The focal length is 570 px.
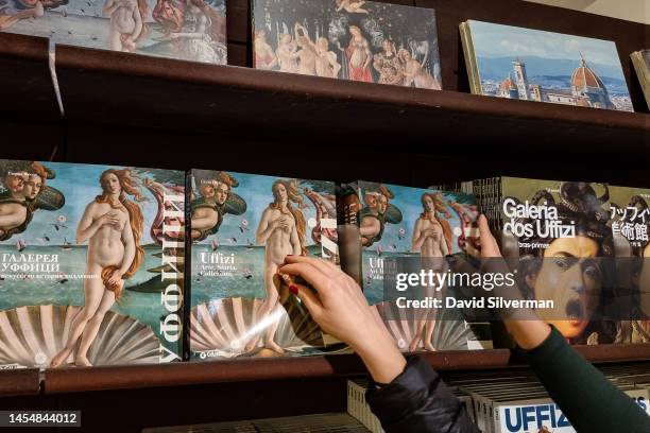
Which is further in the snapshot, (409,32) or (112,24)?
(409,32)

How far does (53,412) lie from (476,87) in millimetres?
1071

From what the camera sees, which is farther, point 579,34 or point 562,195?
point 579,34

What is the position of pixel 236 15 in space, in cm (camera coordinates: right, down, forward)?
(-20, -45, 129)

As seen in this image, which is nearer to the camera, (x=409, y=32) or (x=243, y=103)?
(x=243, y=103)

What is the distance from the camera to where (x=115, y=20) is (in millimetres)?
1017

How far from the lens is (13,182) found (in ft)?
2.96

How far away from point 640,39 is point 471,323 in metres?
1.10

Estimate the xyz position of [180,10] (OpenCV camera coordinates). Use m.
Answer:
(-0.27, -0.39, 1.08)

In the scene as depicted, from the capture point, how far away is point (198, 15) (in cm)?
109

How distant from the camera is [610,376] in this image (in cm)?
123

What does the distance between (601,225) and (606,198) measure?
0.21ft

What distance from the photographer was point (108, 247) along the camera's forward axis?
92 centimetres

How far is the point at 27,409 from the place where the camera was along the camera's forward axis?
1.08 meters

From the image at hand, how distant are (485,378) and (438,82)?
64cm

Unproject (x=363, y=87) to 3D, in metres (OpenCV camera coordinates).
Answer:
(0.06, -0.22, 0.96)

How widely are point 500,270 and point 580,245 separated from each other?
190 millimetres

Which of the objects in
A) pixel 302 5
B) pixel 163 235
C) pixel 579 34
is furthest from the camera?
pixel 579 34

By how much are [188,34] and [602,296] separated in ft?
3.15

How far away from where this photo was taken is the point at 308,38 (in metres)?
1.14

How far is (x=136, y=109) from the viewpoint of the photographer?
1.04m

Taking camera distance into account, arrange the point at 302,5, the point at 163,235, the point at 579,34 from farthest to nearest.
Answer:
1. the point at 579,34
2. the point at 302,5
3. the point at 163,235

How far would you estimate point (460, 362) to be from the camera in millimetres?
988
